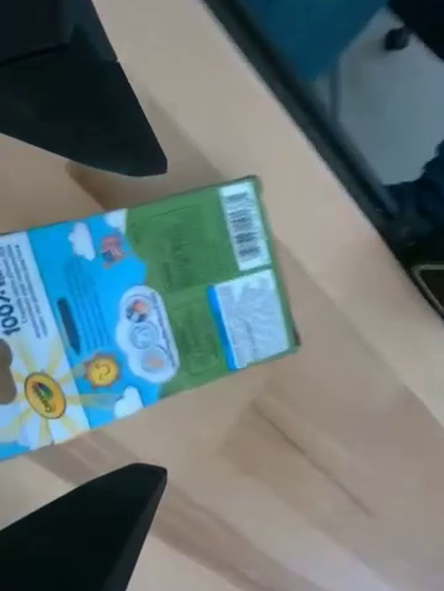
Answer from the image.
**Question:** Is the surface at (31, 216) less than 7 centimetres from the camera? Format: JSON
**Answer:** {"answer": false}

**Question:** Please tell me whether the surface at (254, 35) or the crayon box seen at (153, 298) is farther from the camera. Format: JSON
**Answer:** {"answer": "surface at (254, 35)"}

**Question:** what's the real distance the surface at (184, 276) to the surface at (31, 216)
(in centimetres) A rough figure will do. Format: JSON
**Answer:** {"answer_cm": 6}

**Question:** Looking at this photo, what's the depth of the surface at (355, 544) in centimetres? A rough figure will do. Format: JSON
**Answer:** {"answer_cm": 23}

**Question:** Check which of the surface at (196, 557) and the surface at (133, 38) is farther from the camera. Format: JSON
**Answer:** {"answer": "surface at (196, 557)"}

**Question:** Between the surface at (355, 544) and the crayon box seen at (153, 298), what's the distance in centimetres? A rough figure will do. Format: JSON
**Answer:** {"answer_cm": 20}

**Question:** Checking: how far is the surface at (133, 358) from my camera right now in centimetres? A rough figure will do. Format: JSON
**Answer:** {"answer_cm": 14}

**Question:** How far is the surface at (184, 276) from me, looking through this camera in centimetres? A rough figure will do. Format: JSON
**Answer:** {"answer_cm": 15}

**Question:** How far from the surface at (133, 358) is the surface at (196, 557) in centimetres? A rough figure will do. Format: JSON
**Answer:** {"answer_cm": 12}

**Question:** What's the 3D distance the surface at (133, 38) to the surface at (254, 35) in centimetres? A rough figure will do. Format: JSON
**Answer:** {"answer_cm": 6}

